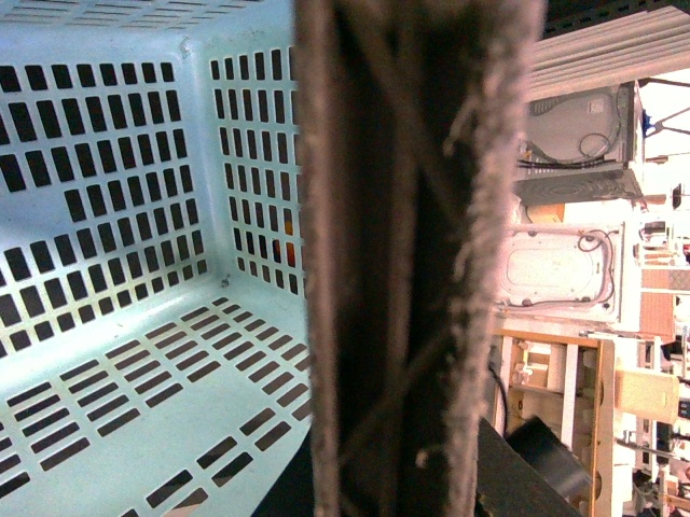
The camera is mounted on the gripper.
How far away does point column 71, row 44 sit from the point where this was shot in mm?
approx. 251 millimeters
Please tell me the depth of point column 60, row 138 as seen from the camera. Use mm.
approx. 263 millimeters
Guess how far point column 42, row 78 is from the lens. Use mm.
approx. 246 millimeters
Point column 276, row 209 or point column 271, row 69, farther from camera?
point column 276, row 209
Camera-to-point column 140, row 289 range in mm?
approx. 330 millimeters
